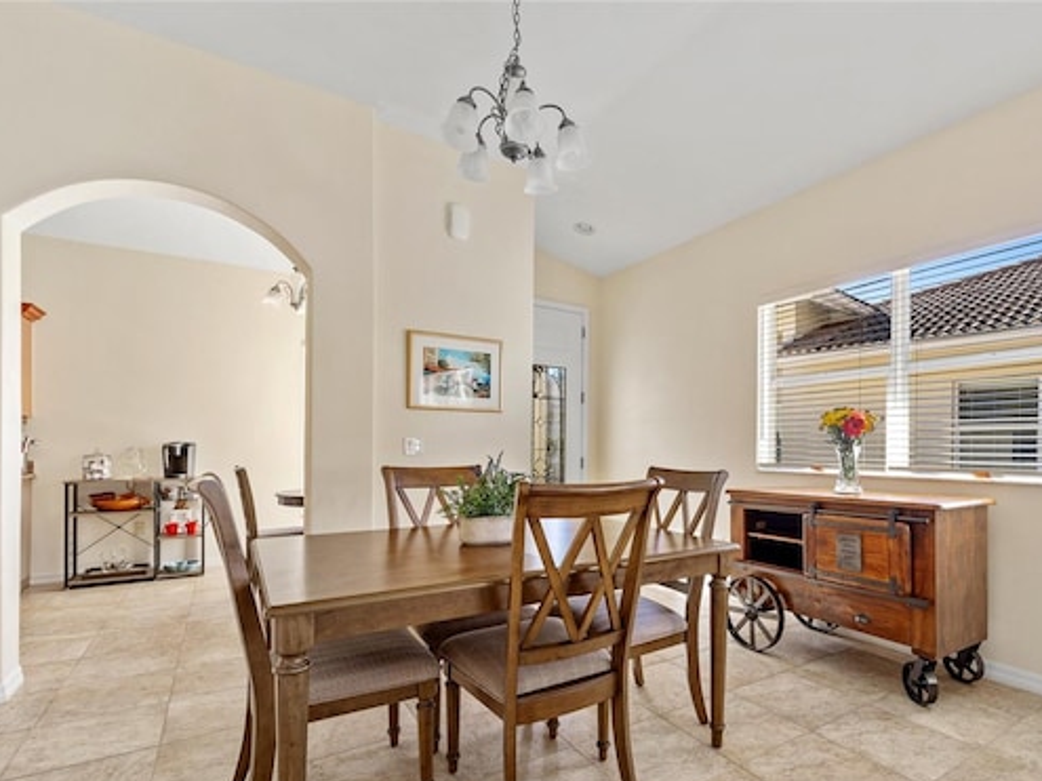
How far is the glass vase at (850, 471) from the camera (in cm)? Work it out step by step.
Edge pixels: (848, 441), (848, 494)
True size ≈ 28.6 cm
Size in pixels = 494 − 441 = 53 px
Focal length ≈ 570 px
Distance from the camera = focal length × true size / size in pixels = 570 × 28.6 / 53 = 307.6 cm
